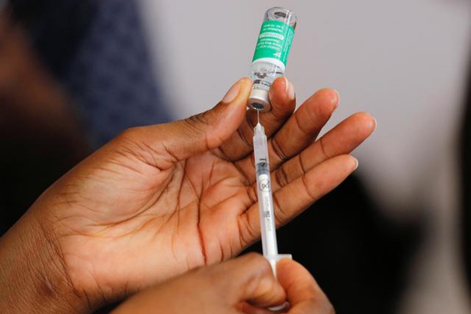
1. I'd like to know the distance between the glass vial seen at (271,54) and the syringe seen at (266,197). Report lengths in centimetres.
Somewhere around 6.9 cm.
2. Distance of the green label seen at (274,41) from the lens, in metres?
I'd estimate 0.394 m.
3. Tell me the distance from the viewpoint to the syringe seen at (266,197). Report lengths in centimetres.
The syringe seen at (266,197) sits about 38.6 cm away.
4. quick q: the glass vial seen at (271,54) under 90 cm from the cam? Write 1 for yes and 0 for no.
1
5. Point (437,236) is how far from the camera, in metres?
0.500 m, roughly.
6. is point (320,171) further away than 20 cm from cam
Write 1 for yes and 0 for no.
1
